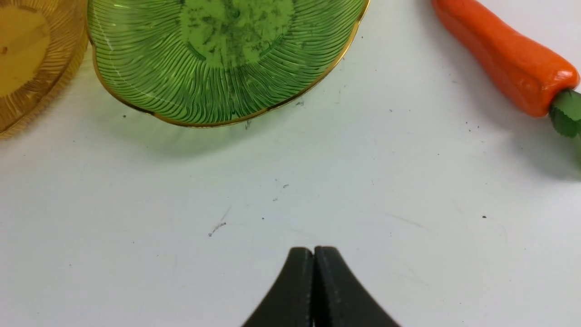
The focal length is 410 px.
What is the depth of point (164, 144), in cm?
35.5
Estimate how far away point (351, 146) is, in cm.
32.1
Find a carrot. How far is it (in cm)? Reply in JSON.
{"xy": [533, 75], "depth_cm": 27.1}
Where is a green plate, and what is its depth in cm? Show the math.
Position in the image: (204, 61)
Edges: (94, 63), (336, 63)
Size in pixels = 336 - 94 = 242 px
Actual size ≈ 20.2 cm
Distance from the camera = focal length * actual size / size in pixels = 410 * 20.2 / 242 = 34.2 cm
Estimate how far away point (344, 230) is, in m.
0.305
